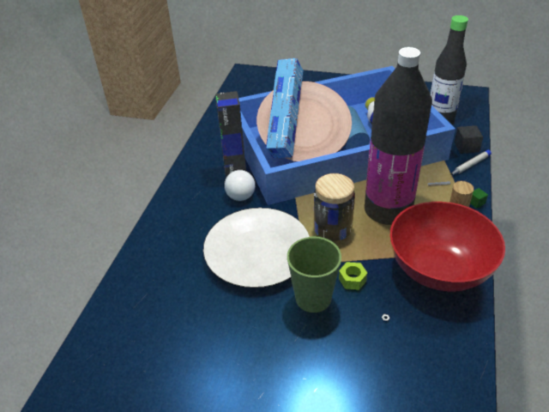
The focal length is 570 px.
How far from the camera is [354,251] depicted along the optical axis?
965 millimetres

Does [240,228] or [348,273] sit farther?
[240,228]

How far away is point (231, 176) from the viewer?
104.2cm

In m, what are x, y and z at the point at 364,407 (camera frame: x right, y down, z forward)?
(0.121, 0.269, 0.760)

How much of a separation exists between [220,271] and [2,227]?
1.496m

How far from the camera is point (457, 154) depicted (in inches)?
45.30

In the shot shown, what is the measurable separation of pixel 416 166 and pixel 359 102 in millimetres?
401

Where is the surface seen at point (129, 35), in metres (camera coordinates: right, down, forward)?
(-0.593, -0.694, 2.302)

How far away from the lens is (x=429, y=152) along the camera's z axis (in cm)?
110.7

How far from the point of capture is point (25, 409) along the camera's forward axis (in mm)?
774

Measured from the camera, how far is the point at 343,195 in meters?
0.917

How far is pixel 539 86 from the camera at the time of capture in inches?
104.85

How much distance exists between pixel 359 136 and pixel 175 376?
0.577m

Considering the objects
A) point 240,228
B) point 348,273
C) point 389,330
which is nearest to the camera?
point 389,330

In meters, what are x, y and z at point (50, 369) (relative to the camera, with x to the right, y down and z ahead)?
(-0.326, 0.237, 0.819)

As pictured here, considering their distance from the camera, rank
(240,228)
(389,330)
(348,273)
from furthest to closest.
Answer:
(240,228)
(348,273)
(389,330)

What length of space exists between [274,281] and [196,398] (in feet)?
0.715

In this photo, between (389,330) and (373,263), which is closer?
(389,330)

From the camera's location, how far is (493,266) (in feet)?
2.878

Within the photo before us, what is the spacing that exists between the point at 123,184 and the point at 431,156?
145.9 cm

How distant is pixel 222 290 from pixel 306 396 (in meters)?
0.226

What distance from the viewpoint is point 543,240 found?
6.396 feet

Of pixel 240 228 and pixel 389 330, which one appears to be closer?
pixel 389 330
